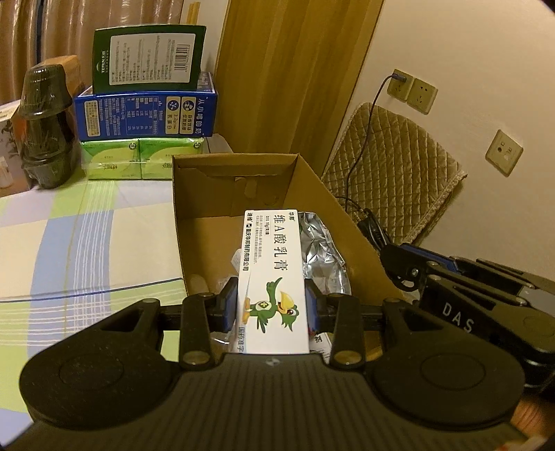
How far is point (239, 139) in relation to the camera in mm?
741

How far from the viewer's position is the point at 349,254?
12.59 inches

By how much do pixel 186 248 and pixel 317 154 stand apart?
27.76 inches

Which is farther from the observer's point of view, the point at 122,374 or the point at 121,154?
the point at 121,154

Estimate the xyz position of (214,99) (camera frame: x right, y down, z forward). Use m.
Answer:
(-0.102, -0.215, 0.415)

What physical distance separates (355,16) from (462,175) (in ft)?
1.849

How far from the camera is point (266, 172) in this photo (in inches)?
16.28

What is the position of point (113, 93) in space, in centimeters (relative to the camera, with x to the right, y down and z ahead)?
(-27.6, -22.2, 35.0)

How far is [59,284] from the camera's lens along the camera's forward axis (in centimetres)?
27.3

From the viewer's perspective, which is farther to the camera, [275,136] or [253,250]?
[275,136]

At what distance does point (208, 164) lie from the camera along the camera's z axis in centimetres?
36.8

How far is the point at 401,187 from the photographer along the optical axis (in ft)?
2.112

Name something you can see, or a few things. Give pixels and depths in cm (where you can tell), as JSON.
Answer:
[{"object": "silver foil pouch", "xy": [321, 246], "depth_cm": 33.0}, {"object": "dark jar", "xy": [45, 132]}, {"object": "checked tablecloth", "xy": [87, 243], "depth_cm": 33.9}, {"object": "open cardboard box", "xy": [323, 194], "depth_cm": 36.6}, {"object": "blue carton", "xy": [146, 108], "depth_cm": 38.6}, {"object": "white ointment box", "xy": [272, 274], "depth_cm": 14.2}]

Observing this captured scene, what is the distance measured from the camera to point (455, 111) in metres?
0.504

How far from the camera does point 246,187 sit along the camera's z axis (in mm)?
422

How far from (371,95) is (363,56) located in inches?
5.58

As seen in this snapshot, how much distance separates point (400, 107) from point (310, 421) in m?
0.816

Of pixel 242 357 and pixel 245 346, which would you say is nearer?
pixel 242 357
